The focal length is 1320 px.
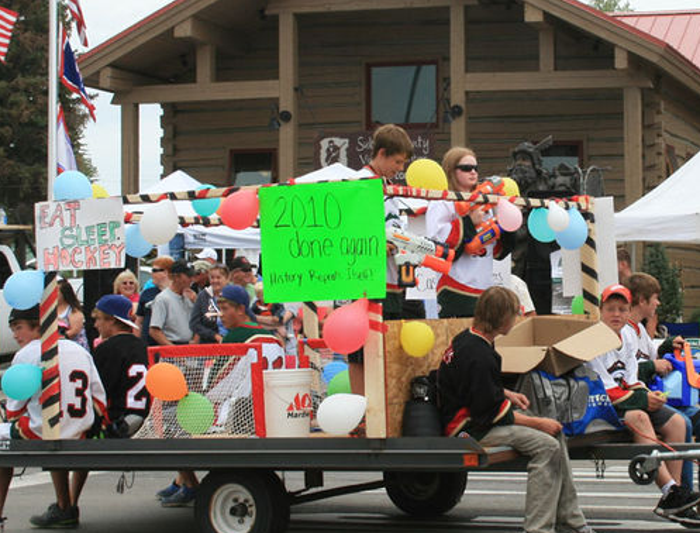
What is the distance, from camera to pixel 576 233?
890 centimetres

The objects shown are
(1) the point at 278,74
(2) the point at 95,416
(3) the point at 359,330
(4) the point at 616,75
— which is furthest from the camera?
(1) the point at 278,74

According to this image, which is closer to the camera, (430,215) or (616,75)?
(430,215)

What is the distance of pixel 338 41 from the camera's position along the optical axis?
2351 centimetres

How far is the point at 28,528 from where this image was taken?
31.0 feet

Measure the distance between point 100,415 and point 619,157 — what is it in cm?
1523

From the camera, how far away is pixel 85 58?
21954 mm

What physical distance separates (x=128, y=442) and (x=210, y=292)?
447cm

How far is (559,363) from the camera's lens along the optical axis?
316 inches

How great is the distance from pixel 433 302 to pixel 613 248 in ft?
4.78

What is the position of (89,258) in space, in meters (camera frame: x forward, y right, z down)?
(8.35, -1.65, -0.05)

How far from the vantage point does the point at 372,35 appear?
23328 mm

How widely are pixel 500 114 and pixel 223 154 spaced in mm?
5056

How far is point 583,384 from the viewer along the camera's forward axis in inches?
320

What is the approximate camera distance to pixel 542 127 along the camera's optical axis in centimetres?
2261

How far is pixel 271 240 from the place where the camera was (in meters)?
7.61

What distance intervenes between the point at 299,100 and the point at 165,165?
10.2 ft

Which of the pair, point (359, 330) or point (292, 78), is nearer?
point (359, 330)

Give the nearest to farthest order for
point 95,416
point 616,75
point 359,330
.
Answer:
point 359,330, point 95,416, point 616,75

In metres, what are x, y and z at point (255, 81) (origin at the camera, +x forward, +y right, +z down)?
(22.90, -1.63, -3.20)

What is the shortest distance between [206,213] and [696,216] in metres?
9.54

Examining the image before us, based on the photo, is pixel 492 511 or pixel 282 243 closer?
pixel 282 243

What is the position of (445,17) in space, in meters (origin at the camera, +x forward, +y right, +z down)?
(22.85, 1.65, -4.28)
